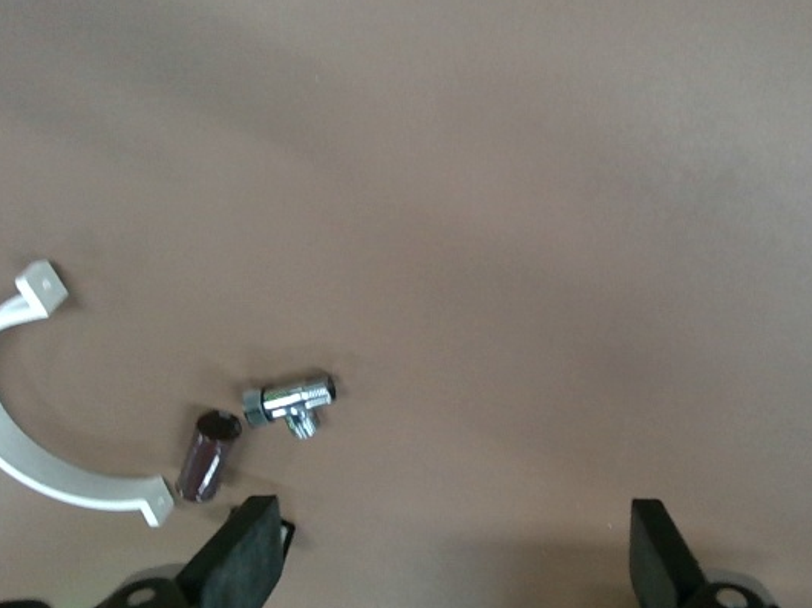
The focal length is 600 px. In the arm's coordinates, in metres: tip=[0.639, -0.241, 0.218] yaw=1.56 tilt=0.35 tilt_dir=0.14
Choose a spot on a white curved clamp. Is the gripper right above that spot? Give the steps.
White curved clamp: pixel (43, 469)
Going straight down, the gripper lands at: (453, 255)
Error right in the image ≈ -0.293 m
Error up in the image ≈ -0.143 m
Image right, in the arm's axes = (cos(yaw), sin(yaw)) = (cos(1.56), sin(1.56)) = (0.011, 1.000)
Image up, in the arm's axes = (-sin(yaw), cos(yaw)) = (-1.000, 0.011)
Move = error right · image right + error up · image up = -0.293 · (0.011, 1.000) + (-0.143) · (-1.000, 0.011) = (0.140, -0.295) m
Target = tip + move = (0.639, -0.241) + (0.140, -0.295) = (0.779, -0.536) m
Length of the move = √(0.140² + (-0.295)²) = 0.327 m
Lined up (within 0.02 m)? 0.327 ≥ 0.02, so no
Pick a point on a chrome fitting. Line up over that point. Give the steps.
Chrome fitting: pixel (291, 400)
Going straight down, the gripper lands at: (453, 255)
Error right in the image ≈ -0.111 m
Error up in the image ≈ -0.090 m
Image right, in the arm's axes = (cos(yaw), sin(yaw)) = (cos(1.56), sin(1.56)) = (0.011, 1.000)
Image up, in the arm's axes = (-sin(yaw), cos(yaw)) = (-1.000, 0.011)
Move = error right · image right + error up · image up = -0.111 · (0.011, 1.000) + (-0.090) · (-1.000, 0.011) = (0.089, -0.112) m
Target = tip + move = (0.639, -0.241) + (0.089, -0.112) = (0.728, -0.353) m
Length of the move = √(0.089² + (-0.112)²) = 0.143 m
Lined up to begin with (within 0.02 m)? 0.143 ≥ 0.02, so no
